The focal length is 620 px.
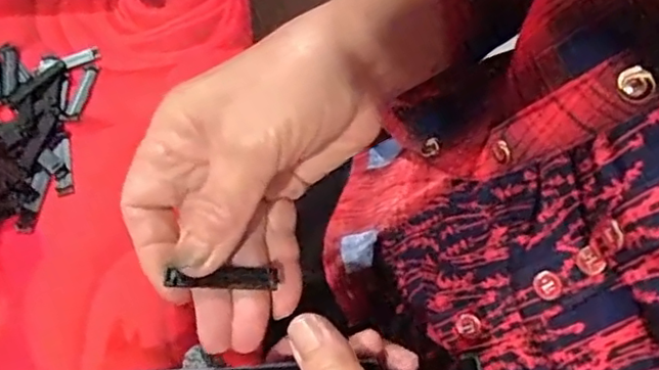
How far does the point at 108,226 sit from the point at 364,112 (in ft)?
0.627

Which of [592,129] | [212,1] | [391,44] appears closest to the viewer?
[592,129]

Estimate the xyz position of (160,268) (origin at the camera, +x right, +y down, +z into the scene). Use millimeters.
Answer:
(-70, 34, 255)

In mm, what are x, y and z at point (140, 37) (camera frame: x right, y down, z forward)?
(-131, -103, 429)

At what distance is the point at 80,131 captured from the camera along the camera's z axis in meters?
0.399

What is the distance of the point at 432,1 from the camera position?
27.4 cm

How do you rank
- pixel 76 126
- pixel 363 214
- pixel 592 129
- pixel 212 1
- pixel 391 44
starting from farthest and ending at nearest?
pixel 212 1
pixel 76 126
pixel 363 214
pixel 391 44
pixel 592 129

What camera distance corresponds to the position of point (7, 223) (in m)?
0.369

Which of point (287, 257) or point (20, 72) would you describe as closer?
point (287, 257)

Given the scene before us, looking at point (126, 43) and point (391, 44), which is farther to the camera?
point (126, 43)

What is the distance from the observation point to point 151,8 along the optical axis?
44.1 cm

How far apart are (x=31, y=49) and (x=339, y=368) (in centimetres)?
33.2

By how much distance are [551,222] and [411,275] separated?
9.2 centimetres

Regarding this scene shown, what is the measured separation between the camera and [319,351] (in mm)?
243

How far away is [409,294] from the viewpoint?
0.339 metres

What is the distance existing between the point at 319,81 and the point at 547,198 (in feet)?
0.370

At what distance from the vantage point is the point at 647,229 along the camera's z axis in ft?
0.707

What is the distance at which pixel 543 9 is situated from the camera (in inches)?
9.14

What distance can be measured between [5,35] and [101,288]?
20.8 centimetres

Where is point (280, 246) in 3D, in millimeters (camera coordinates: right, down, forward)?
(-22, 28, 278)

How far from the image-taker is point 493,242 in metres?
0.310

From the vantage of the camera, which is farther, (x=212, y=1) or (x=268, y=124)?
(x=212, y=1)

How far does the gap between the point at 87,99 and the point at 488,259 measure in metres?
0.276
